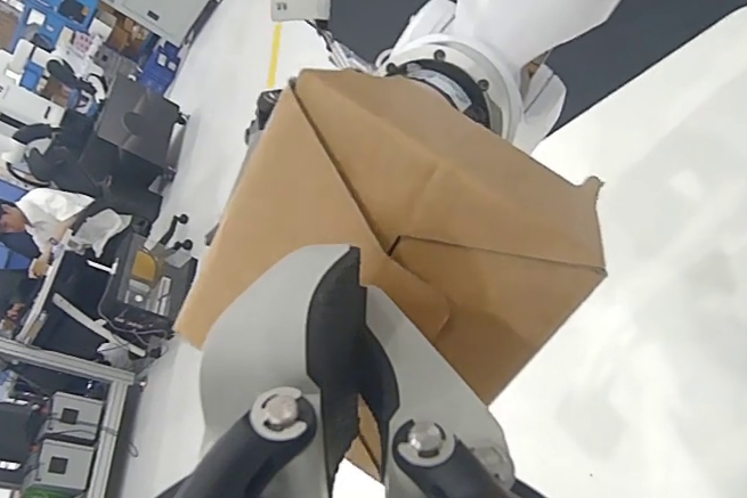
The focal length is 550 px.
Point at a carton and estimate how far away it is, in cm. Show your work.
Position in the image: (428, 202)
Endpoints: (237, 184), (564, 322)
Apparent size = sqrt((564 - 237)**2 + (322 - 184)**2) = 355 px
Actual size ~ 9.9 cm
Distance from the camera = focal length * actual size / apparent size = 550 * 9.9 / 355 = 15.3 cm
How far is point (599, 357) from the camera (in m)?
0.45
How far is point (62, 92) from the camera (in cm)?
423.6
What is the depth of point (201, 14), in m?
5.53
